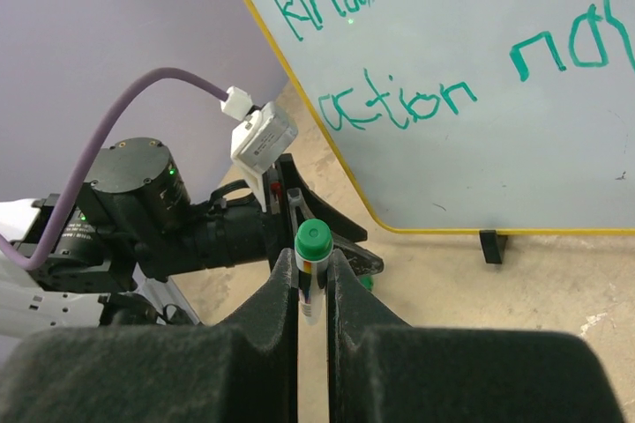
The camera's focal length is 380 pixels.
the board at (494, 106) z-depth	25 centimeters.
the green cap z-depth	11 centimeters.
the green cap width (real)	1 centimeter.
